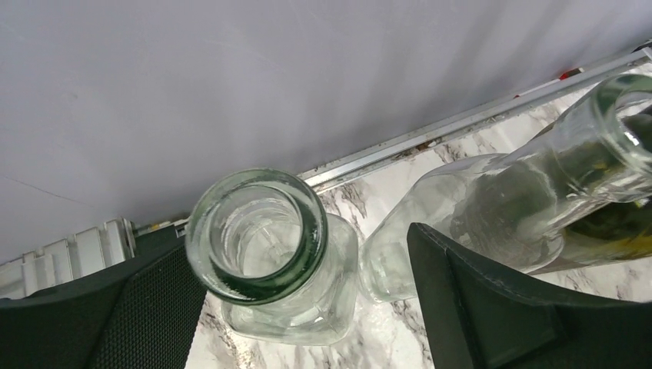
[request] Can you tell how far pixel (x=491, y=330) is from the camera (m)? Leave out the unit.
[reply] 0.078
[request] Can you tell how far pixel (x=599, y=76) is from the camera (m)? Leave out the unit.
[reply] 0.410
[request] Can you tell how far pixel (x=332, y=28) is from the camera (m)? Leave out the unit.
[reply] 0.212
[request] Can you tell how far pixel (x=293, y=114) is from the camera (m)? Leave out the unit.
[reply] 0.278
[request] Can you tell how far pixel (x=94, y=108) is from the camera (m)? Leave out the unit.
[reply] 0.194
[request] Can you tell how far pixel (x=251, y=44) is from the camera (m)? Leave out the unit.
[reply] 0.198
